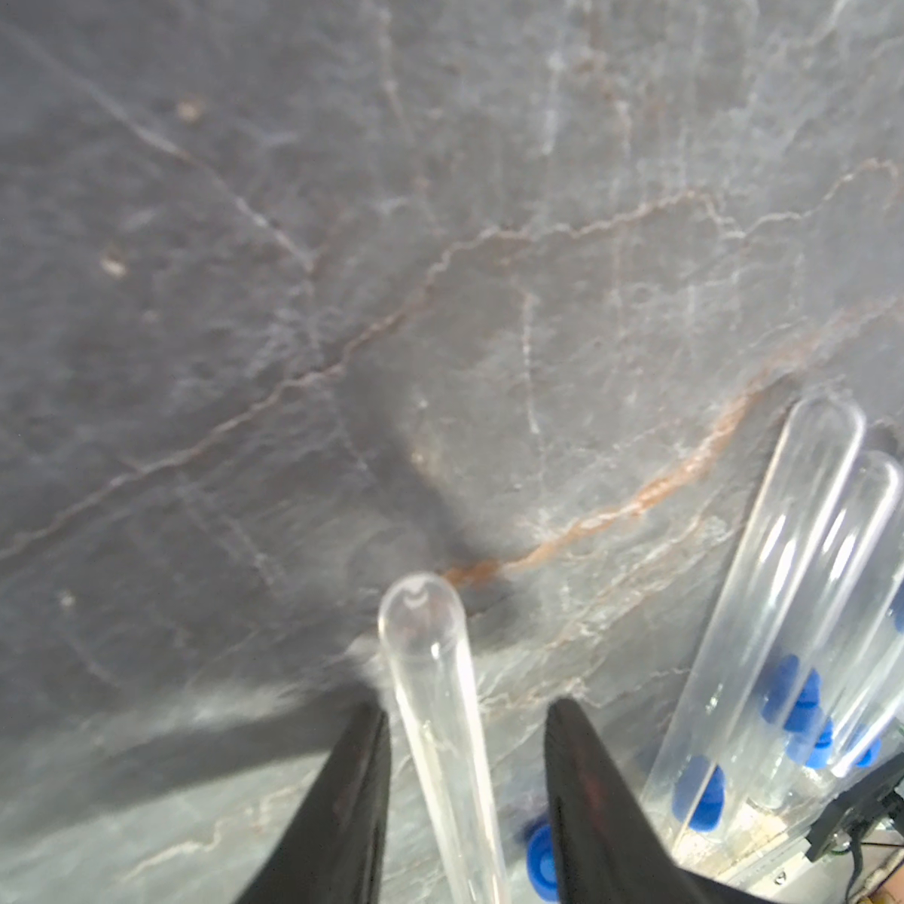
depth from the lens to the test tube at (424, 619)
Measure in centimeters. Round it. The depth is 9 centimeters.
